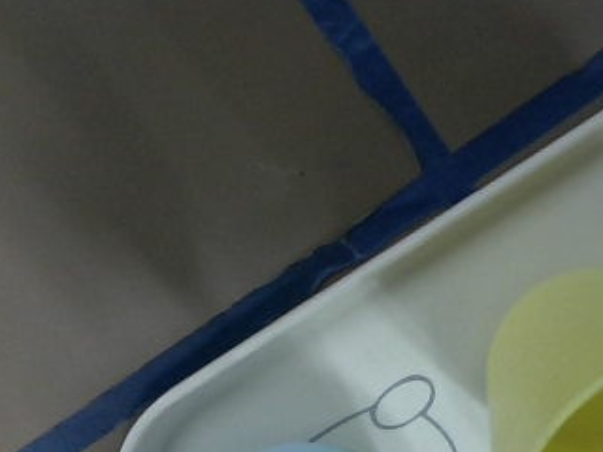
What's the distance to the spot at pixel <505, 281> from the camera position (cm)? around 23.6cm
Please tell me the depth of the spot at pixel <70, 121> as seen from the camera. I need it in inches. around 9.3in
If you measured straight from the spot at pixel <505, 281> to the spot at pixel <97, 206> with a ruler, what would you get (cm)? around 11.1cm
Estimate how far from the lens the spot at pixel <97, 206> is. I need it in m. around 0.242m
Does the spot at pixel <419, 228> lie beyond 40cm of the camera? no
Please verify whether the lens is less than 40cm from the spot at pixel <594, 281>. yes
